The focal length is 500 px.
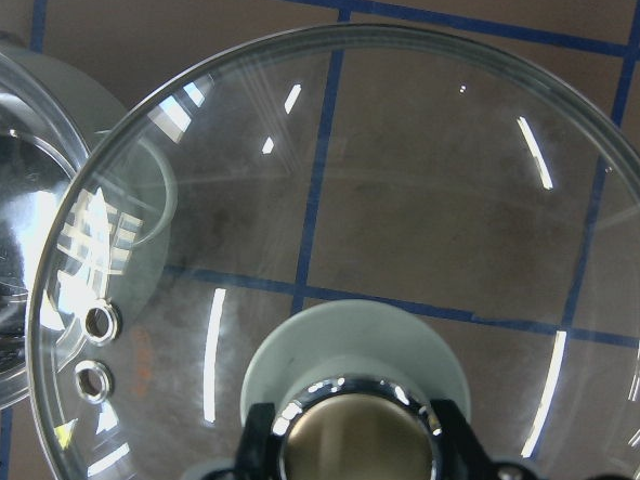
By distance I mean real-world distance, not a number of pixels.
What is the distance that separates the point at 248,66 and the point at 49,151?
259 millimetres

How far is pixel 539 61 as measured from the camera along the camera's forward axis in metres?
0.404

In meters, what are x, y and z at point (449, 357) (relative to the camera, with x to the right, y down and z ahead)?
(0.040, 0.036, 0.153)

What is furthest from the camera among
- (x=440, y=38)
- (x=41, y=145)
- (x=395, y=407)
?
(x=41, y=145)

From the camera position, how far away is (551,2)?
1.305 feet

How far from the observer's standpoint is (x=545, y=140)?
200 millimetres

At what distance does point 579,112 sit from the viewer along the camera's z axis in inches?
7.37

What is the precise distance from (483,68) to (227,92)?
3.86 inches

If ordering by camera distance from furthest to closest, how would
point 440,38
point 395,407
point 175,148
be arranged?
point 175,148, point 440,38, point 395,407

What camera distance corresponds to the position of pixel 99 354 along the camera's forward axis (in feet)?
0.680

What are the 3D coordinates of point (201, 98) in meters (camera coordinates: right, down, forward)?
(-0.046, -0.056, 0.196)

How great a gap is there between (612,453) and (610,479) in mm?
140

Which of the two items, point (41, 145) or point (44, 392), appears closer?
point (44, 392)

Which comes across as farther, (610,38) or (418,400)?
(610,38)

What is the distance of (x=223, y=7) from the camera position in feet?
1.306

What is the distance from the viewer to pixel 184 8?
0.398 meters

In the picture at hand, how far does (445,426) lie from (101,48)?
0.398 metres

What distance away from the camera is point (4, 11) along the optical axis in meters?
0.398

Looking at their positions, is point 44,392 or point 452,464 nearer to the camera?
point 452,464

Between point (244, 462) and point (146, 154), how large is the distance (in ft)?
0.429

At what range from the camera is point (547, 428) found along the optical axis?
0.236 metres

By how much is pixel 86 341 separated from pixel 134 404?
0.110ft

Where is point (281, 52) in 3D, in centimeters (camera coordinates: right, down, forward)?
(-1.5, -7.2, 19.1)
